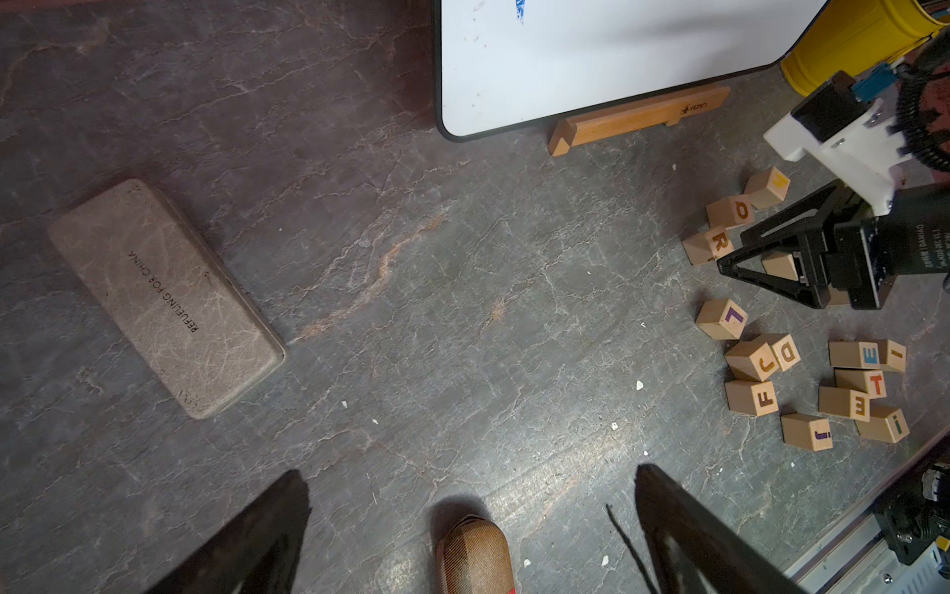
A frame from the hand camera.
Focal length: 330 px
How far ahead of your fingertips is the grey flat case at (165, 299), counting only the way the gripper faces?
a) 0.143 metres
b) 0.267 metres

a)

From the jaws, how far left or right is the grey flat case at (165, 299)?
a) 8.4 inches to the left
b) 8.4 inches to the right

a)

